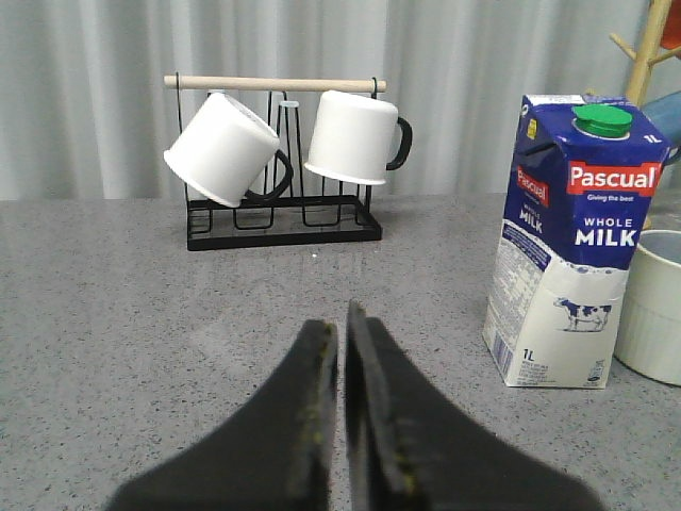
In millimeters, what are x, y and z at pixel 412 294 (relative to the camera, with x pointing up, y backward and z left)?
(-60, -519, -71)

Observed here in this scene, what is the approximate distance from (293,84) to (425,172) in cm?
29.4

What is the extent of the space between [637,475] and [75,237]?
57.0 cm

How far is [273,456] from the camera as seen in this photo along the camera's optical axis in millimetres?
63

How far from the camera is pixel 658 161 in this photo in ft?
0.977

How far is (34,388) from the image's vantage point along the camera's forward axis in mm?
367

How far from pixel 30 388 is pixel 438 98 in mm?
612

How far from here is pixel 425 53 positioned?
0.742 m

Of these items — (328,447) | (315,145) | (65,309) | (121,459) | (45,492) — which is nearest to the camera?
(328,447)

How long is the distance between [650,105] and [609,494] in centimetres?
56.9

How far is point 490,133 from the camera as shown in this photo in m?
0.805

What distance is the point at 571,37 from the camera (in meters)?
0.771

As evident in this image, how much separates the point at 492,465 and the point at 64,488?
1.027 feet

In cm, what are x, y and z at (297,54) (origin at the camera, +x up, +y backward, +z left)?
(23.6, -69.3, 5.8)

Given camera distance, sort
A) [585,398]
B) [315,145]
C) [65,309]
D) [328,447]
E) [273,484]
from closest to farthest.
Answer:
1. [273,484]
2. [328,447]
3. [585,398]
4. [65,309]
5. [315,145]

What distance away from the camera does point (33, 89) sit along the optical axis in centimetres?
65.7

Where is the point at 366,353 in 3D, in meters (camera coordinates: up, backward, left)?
(-0.021, -0.093, -0.005)

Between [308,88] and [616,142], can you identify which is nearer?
[616,142]

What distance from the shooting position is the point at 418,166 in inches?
31.58

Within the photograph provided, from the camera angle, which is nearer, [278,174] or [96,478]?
[96,478]

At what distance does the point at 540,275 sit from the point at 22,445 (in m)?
0.345

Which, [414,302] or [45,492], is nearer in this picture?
[45,492]

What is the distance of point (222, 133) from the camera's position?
513 millimetres
